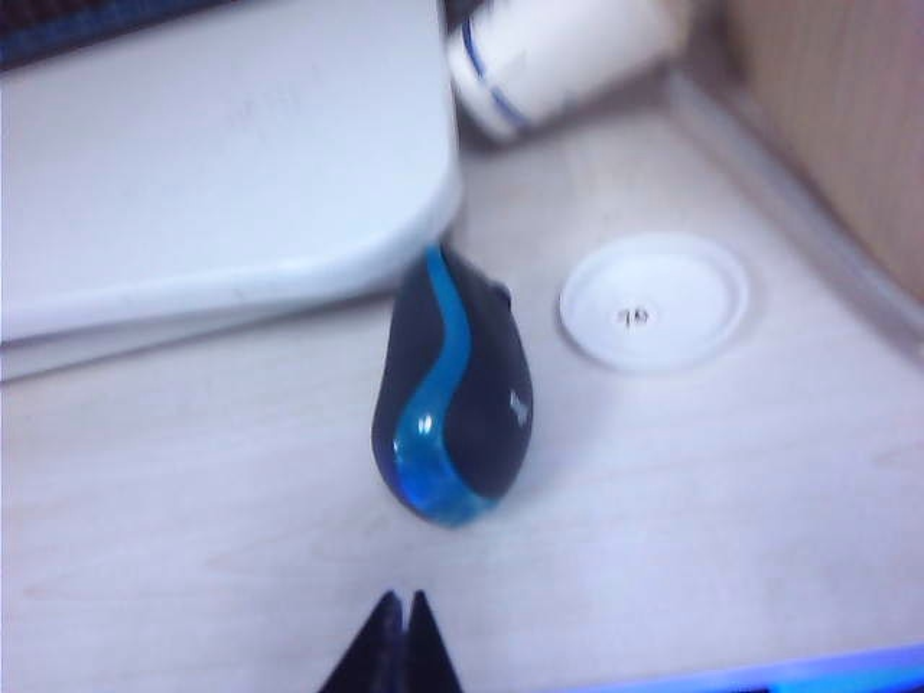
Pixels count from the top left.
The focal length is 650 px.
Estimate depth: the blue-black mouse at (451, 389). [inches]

7.2 in from the camera.

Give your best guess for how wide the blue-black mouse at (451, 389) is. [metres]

Maybe 0.047 m.

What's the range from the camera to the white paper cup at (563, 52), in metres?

0.290 m from the camera.

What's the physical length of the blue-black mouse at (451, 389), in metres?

around 0.082 m

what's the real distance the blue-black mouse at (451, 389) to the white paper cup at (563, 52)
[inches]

7.2 in

